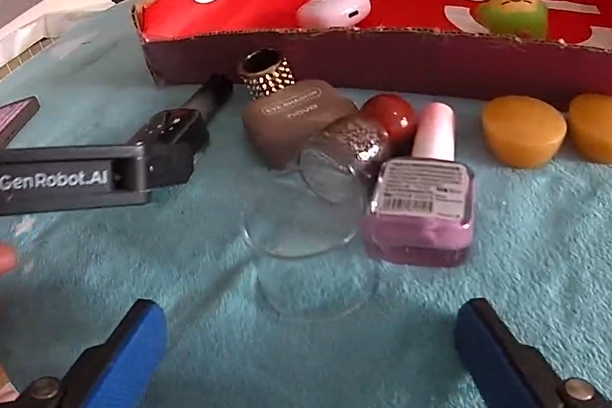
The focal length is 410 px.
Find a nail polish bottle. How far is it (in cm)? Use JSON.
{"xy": [286, 115], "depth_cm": 18.7}
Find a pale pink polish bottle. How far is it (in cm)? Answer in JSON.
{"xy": [417, 221], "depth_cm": 12.6}
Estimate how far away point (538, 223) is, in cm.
13.8
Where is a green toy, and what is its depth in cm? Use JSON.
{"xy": [511, 11], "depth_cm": 20.6}
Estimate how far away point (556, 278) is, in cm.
11.9
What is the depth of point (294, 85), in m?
0.208
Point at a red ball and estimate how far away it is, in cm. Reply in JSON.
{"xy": [391, 111], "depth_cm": 16.9}
